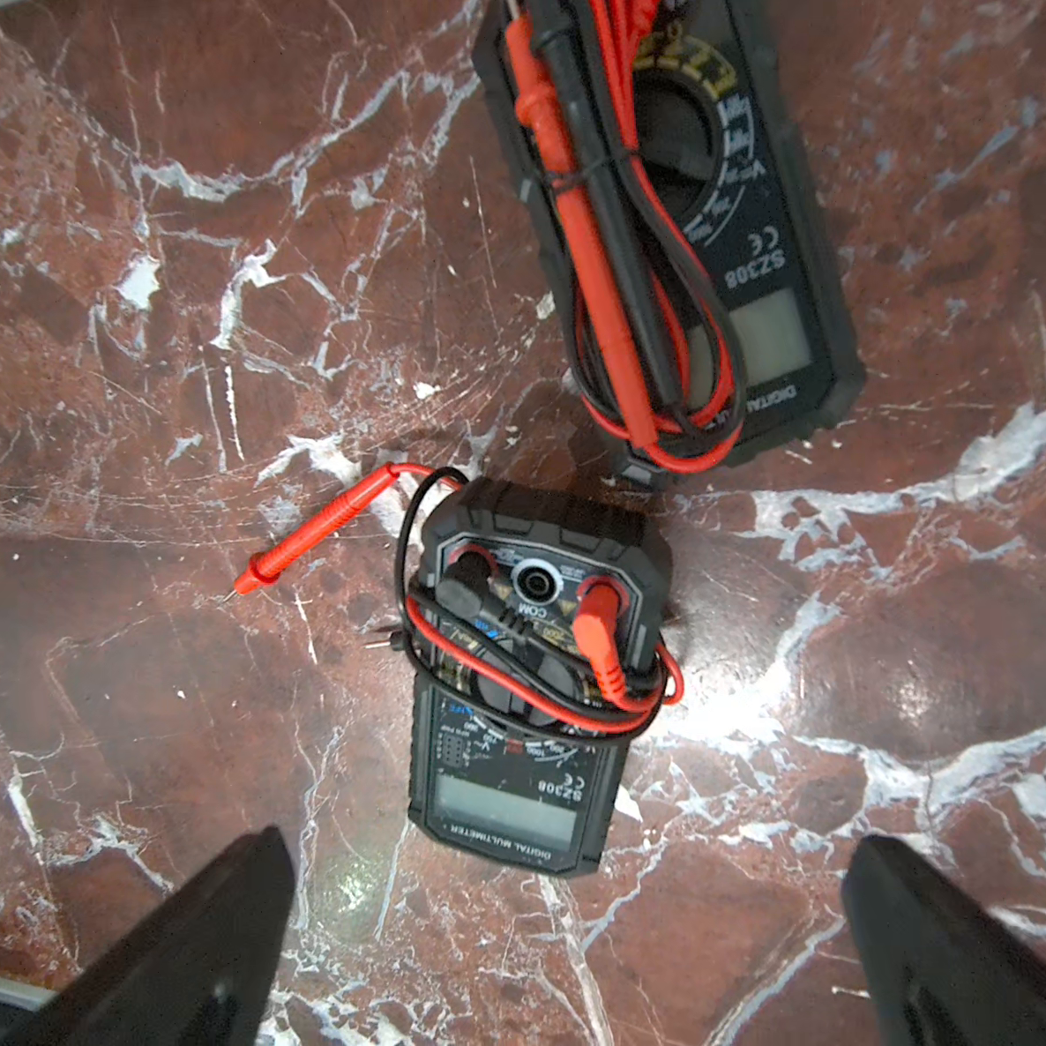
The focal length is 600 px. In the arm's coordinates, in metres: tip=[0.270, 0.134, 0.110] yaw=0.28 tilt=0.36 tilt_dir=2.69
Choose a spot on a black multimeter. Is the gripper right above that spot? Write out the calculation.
Black multimeter: at (515, 779)
Spot straight below the gripper: (627, 686)
Gap right in the image ≈ -0.036 m
Gap up in the image ≈ -0.041 m
Image right, in the arm's axes = (cos(yaw), sin(yaw)) = (cos(0.28), sin(0.28)) = (0.961, 0.276)
Image up, in the arm's axes = (-sin(yaw), cos(yaw)) = (-0.276, 0.961)
Move = gap right × image right + gap up × image up = -0.036 × (0.961, 0.276) + (-0.041) × (-0.276, 0.961) = (-0.023, -0.049) m
Goal = tip + move = (0.270, 0.134) + (-0.023, -0.049) = (0.247, 0.085) m
Length of the move = √((-0.023)² + (-0.049)²) = 0.054 m
Lined up (within 0.02 m)? 0.054 ≥ 0.02, so no
